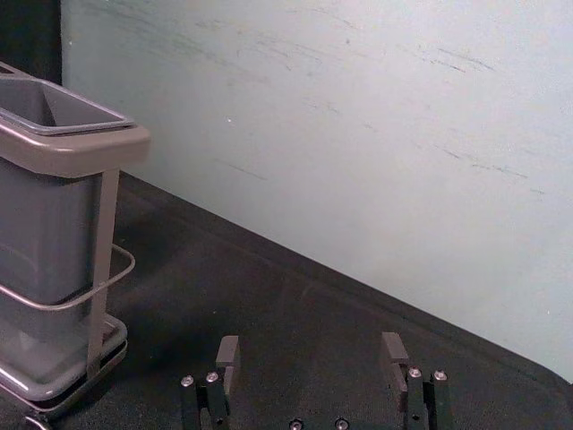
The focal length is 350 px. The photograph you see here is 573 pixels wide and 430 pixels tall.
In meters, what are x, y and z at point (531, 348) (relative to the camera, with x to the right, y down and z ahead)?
(0.483, 0.260, 0.687)

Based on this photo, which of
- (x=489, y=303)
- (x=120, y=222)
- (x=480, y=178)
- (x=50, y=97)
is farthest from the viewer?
(x=489, y=303)

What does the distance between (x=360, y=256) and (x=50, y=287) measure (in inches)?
24.74

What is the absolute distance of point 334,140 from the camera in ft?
2.191

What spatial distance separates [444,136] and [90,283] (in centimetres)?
58.9

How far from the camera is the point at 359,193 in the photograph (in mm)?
688

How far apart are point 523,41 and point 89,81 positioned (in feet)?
2.759

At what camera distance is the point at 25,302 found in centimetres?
16.1

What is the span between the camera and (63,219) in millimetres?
157

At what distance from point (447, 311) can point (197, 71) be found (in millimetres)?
702

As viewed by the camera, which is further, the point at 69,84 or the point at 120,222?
the point at 69,84

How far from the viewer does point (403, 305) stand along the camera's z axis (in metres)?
0.394

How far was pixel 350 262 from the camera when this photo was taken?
2.453 feet

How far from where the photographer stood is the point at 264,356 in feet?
0.936

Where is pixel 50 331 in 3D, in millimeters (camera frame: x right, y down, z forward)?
(-123, 60, 182)

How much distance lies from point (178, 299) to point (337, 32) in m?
0.520

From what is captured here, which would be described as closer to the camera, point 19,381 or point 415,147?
point 19,381

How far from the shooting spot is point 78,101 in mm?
177

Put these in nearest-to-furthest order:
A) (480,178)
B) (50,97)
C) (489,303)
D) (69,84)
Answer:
(50,97) < (480,178) < (489,303) < (69,84)

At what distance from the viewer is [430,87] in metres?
0.586

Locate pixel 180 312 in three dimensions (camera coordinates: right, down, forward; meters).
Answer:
(-0.089, 0.081, 0.296)

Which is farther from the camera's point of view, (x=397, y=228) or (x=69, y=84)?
(x=69, y=84)

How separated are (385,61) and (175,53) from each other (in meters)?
0.411
